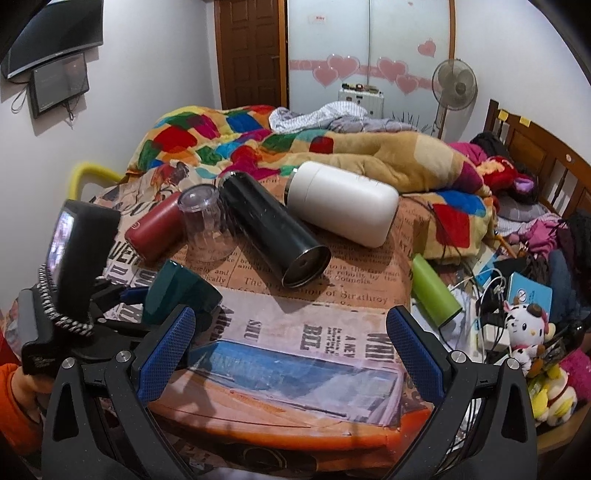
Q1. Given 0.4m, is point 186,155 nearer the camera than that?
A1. No

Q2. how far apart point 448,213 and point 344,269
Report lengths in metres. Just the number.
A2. 0.38

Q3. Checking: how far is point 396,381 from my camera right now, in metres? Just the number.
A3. 0.17

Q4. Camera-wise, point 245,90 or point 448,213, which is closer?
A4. point 448,213

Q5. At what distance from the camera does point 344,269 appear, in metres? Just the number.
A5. 0.27

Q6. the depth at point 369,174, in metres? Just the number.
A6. 0.56

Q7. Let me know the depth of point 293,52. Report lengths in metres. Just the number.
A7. 1.46

